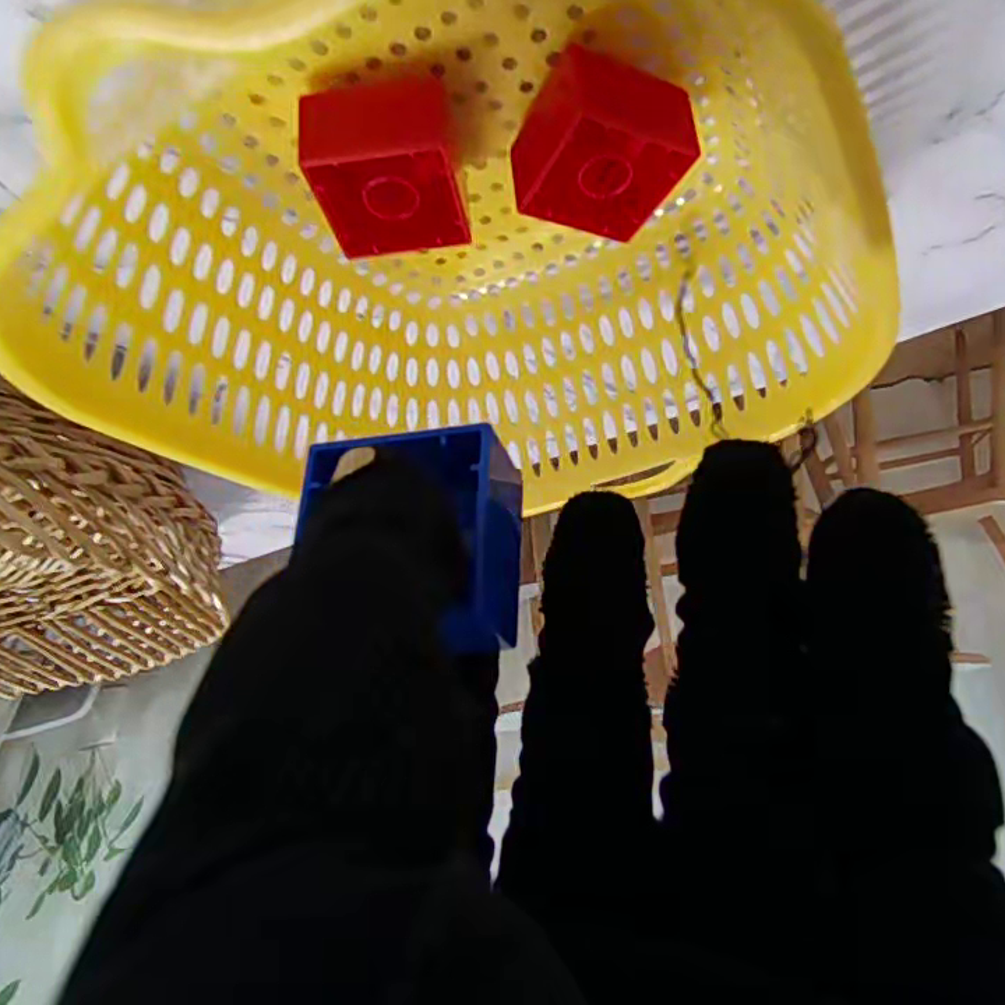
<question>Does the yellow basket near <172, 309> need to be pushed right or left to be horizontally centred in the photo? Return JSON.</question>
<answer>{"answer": "right"}</answer>
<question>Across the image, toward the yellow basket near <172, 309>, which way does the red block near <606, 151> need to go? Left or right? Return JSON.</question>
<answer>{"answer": "left"}</answer>
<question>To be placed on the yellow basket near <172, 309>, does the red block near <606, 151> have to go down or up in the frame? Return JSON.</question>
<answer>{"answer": "down"}</answer>
